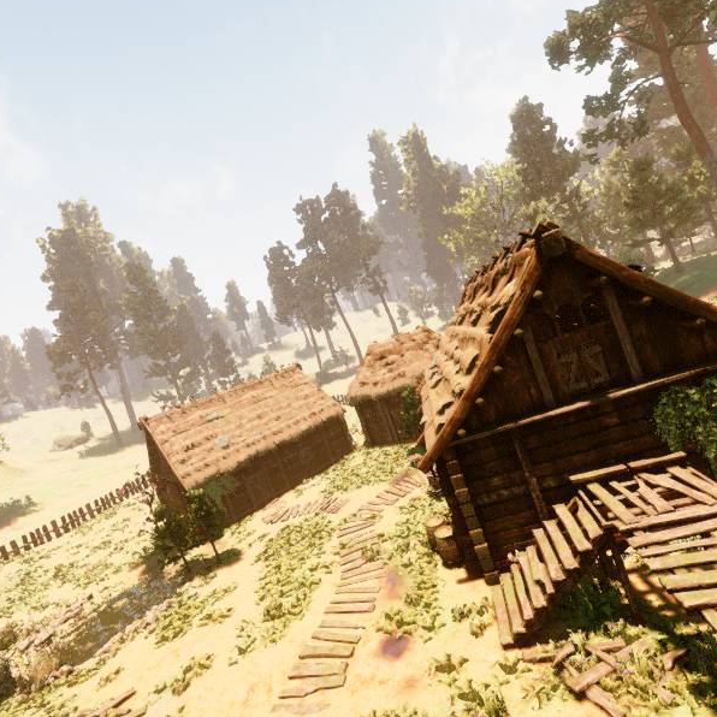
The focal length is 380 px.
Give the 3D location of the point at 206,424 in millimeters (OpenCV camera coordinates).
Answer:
(-10304, 4418, 25830)

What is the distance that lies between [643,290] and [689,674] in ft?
23.4

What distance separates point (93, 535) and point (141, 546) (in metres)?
6.35

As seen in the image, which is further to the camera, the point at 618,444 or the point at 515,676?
the point at 618,444

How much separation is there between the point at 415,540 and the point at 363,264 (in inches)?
2813

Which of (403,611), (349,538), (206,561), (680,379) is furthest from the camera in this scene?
(206,561)

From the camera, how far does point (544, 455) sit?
32.0 ft

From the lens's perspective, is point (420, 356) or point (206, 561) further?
point (420, 356)

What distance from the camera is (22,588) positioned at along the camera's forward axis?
22.4m

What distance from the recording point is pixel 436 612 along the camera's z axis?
956 centimetres

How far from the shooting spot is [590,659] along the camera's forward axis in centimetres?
713

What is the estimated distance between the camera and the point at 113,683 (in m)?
11.3

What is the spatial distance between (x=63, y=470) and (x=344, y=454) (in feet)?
153

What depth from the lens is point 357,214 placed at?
7877cm

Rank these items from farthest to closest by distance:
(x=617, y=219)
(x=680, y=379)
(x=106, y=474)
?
(x=617, y=219) > (x=106, y=474) > (x=680, y=379)

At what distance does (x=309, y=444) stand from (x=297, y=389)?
470cm

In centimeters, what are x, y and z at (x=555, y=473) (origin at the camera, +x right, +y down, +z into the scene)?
(491, 287, 978)

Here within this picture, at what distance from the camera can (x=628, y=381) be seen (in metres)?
9.65

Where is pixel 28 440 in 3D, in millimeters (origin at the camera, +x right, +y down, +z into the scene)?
(-65797, 16378, 75354)

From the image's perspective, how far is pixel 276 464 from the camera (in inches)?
1021

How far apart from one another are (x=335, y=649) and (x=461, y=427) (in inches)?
245

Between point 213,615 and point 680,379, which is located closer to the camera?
point 680,379

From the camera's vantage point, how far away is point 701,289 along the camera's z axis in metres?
30.6
